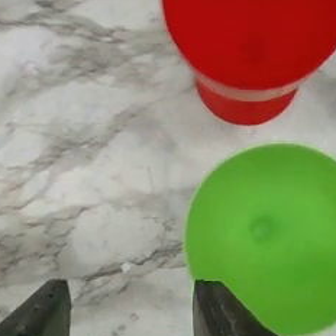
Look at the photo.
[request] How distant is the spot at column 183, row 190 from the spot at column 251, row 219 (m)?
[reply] Approximately 0.130 meters
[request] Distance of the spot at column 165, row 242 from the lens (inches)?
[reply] Approximately 16.0 inches
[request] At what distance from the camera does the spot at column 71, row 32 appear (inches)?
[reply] Approximately 16.5 inches
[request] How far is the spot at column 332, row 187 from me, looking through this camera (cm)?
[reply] Approximately 24.7 centimeters
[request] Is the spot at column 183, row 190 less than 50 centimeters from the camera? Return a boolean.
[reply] True
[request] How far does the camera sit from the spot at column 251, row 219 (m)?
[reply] Approximately 0.281 meters
